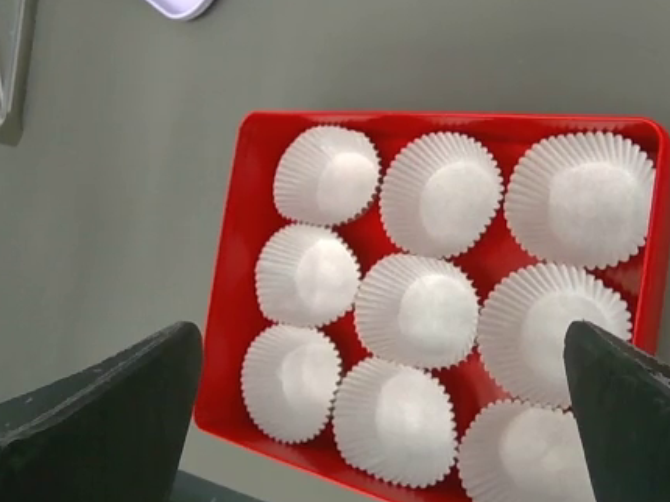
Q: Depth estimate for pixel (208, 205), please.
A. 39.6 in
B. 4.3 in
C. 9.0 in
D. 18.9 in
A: D.
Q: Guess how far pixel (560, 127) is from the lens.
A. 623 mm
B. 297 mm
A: B.
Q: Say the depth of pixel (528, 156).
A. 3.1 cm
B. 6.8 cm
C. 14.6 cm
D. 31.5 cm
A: D.
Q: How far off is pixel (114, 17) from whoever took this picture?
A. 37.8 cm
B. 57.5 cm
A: B.
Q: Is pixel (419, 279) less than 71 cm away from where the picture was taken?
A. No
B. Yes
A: B.
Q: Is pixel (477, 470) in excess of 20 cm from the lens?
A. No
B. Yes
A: B.
